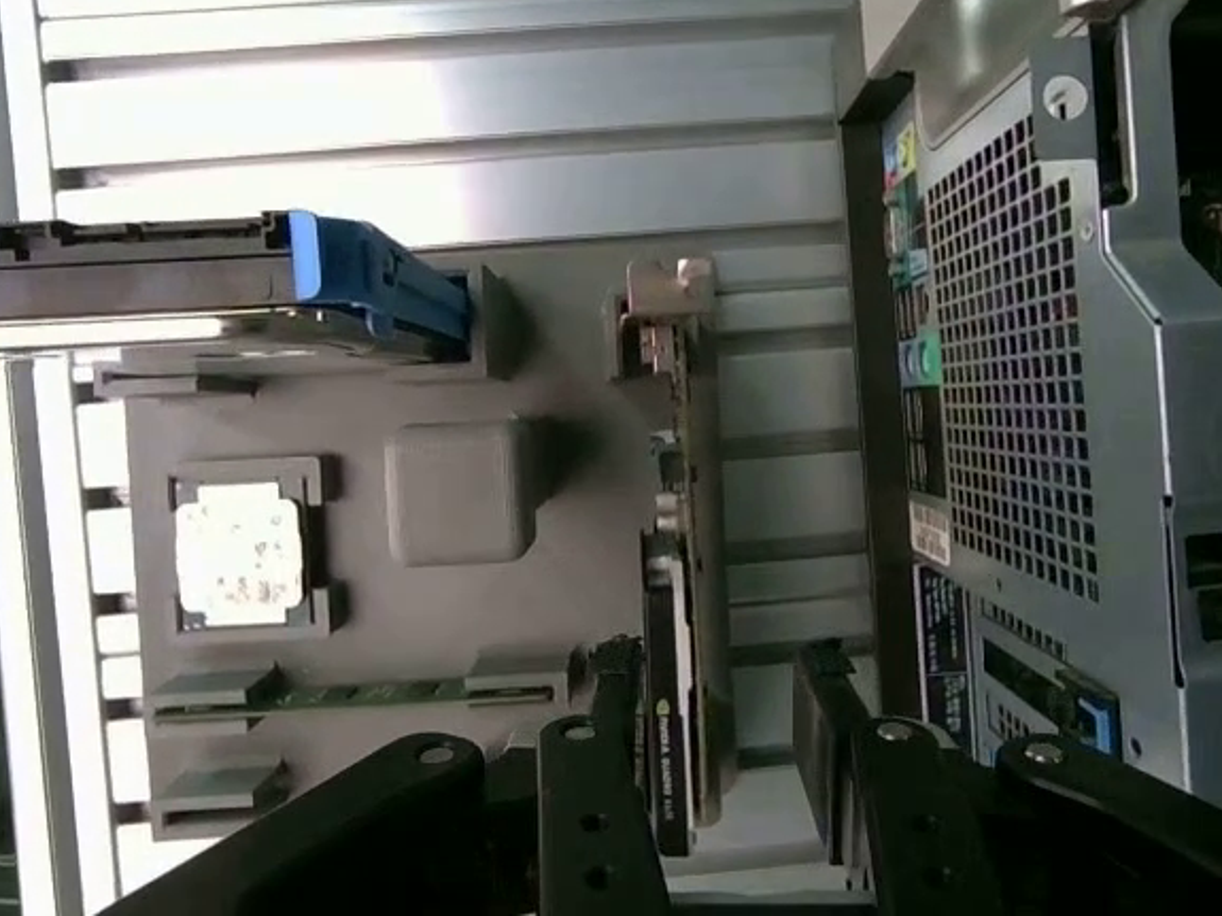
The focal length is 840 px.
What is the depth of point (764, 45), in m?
0.315
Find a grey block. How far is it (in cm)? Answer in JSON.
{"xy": [457, 479], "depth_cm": 17.0}
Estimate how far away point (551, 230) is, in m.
0.315
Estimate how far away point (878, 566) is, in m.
0.305
